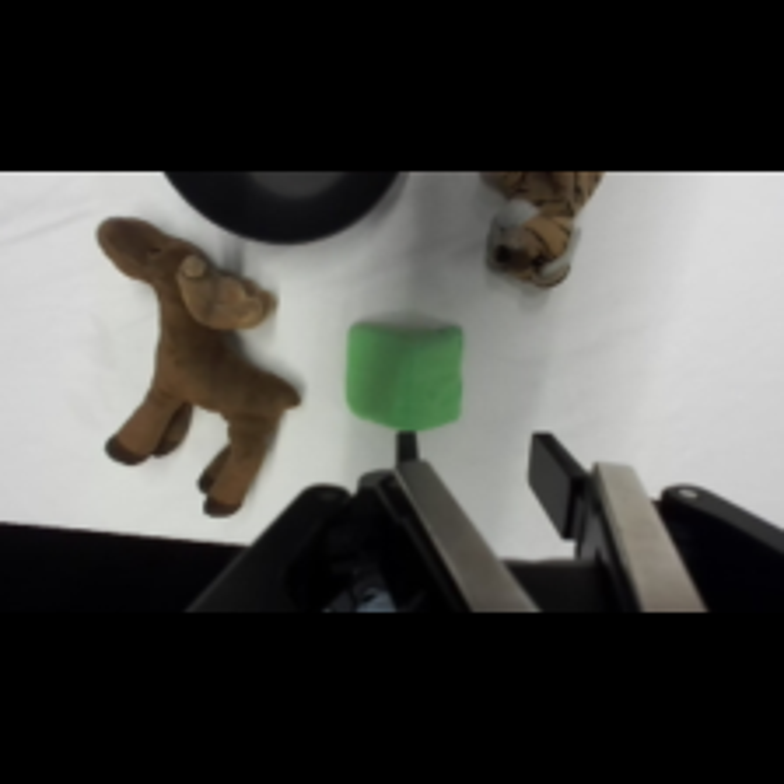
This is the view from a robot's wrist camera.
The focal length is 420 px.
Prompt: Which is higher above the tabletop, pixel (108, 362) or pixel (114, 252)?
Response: pixel (114, 252)

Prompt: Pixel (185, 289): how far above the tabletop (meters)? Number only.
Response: 0.062

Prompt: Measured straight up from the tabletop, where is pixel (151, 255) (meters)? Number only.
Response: 0.048

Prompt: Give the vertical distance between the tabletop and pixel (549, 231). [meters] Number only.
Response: 0.051

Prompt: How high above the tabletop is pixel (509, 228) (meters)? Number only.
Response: 0.048

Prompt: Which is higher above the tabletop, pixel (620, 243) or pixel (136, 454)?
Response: pixel (136, 454)

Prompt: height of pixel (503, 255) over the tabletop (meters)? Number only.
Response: 0.036

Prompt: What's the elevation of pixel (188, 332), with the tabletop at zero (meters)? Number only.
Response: 0.048

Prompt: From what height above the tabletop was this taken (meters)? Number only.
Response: 0.367

